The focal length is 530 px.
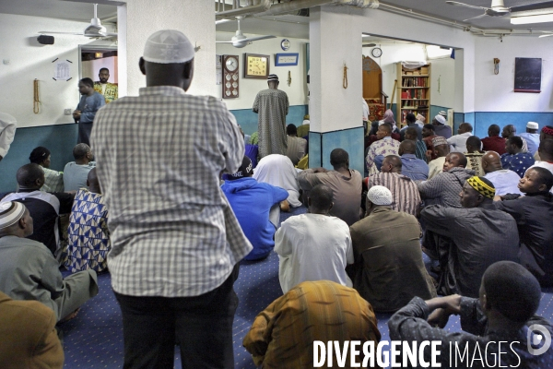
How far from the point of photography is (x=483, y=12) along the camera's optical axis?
9078 millimetres

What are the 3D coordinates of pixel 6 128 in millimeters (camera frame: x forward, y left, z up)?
(5770, 2943, 609)

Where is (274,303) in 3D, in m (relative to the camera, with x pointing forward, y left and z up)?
(2.28, 0.01, -0.51)

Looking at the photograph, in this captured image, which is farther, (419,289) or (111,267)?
(419,289)

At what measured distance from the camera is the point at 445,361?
169 centimetres

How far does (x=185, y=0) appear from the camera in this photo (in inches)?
173

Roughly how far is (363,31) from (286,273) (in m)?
5.40

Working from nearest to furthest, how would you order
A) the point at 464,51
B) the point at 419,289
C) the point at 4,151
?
the point at 419,289 → the point at 4,151 → the point at 464,51

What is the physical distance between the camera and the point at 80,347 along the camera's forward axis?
3002 mm

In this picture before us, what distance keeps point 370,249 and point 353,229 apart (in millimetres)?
162

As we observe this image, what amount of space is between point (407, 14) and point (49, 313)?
7953 mm

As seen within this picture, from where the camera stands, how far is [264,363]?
2156 millimetres

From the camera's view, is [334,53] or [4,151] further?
[334,53]

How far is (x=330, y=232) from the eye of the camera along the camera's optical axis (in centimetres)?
313

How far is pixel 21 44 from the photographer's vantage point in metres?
7.34

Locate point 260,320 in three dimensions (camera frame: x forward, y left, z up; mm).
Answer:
(2316, 71, -596)

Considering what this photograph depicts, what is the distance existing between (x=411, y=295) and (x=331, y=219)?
0.73m

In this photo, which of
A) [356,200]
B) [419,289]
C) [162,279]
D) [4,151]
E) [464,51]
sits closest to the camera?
[162,279]

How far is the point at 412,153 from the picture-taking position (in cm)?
549

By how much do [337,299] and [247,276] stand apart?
2.10 meters

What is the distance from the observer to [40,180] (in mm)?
3918

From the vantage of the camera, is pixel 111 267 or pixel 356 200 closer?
pixel 111 267

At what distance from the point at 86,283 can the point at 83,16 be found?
579cm
